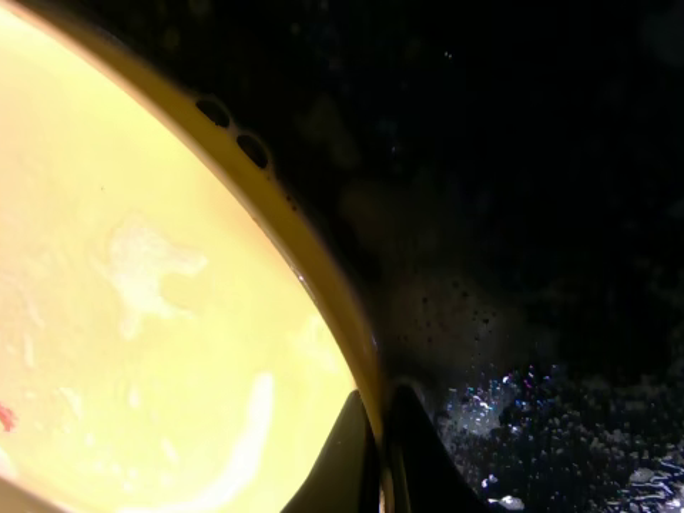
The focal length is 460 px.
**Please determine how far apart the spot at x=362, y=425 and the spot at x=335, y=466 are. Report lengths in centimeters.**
That's roughly 1.2 centimeters.

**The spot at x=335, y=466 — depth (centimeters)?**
I'd say 6.5 centimeters.

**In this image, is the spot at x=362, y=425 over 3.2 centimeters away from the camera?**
Yes

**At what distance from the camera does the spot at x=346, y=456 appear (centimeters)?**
6.7 centimeters.

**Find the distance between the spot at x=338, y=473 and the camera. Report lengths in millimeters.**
The spot at x=338, y=473 sits about 64 millimeters away.

